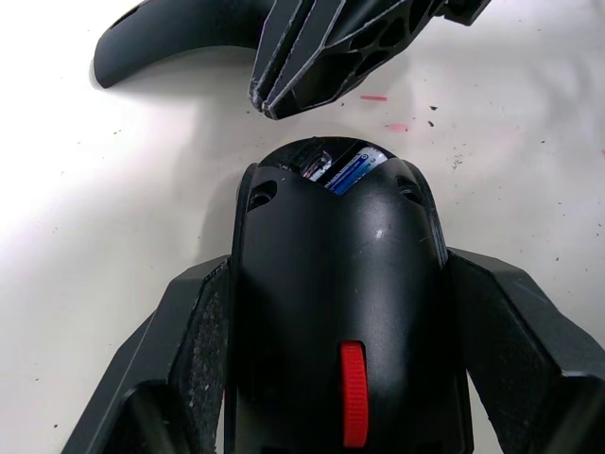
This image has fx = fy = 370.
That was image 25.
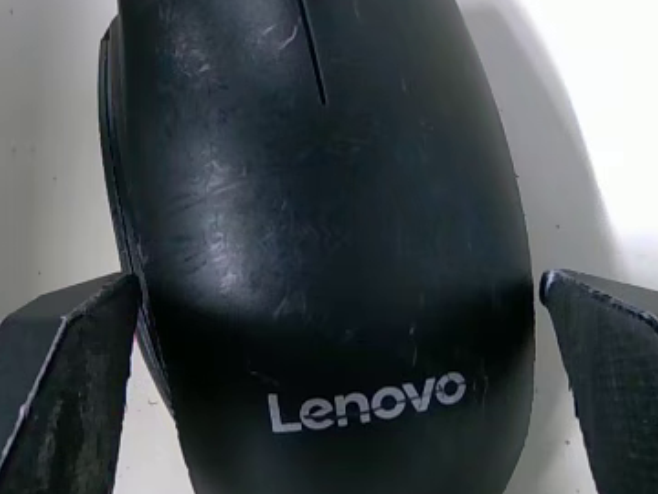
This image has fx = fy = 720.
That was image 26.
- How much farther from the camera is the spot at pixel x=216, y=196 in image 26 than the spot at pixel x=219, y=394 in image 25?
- 2.7 cm
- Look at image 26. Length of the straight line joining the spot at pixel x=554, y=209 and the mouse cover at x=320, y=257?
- around 5.5 cm
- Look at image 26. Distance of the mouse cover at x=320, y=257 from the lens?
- around 9.7 cm
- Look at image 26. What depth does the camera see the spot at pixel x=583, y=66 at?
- around 14.2 cm
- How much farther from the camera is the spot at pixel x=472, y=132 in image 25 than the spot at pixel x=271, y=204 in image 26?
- 5.3 cm
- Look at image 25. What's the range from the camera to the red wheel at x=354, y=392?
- around 7.0 cm
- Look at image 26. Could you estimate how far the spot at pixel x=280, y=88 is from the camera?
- around 10.7 cm
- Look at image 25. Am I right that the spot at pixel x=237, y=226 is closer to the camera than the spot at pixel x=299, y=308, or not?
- no
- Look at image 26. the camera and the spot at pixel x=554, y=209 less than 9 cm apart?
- no
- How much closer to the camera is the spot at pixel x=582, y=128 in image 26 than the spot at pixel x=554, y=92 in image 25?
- 2.7 cm
